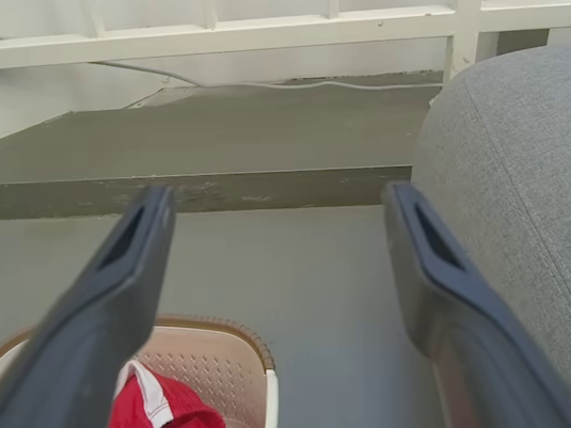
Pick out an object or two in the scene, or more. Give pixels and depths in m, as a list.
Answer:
- basket (217, 355): 0.525 m

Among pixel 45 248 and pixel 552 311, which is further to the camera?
pixel 45 248

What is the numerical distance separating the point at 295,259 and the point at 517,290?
1.508ft

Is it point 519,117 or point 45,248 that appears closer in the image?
point 519,117

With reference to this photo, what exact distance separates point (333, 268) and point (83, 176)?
1.433ft

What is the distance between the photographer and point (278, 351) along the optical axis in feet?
2.130

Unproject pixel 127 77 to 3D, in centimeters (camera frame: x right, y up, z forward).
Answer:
(-33.9, 29.5, 108.7)

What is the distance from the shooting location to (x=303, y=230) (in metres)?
0.810

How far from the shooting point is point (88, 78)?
3.397 feet

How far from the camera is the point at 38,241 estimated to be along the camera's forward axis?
2.753 ft

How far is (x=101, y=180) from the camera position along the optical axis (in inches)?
33.02

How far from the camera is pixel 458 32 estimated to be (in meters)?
0.805

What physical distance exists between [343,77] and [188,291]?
0.576m

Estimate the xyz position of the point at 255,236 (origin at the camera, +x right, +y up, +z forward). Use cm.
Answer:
(-4.5, -3.3, 80.8)

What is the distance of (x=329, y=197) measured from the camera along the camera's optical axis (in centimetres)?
84.2

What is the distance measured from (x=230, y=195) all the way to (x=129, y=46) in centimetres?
29.9

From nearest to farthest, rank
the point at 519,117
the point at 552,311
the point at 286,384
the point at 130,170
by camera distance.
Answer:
the point at 552,311 < the point at 519,117 < the point at 286,384 < the point at 130,170

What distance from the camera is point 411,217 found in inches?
3.97
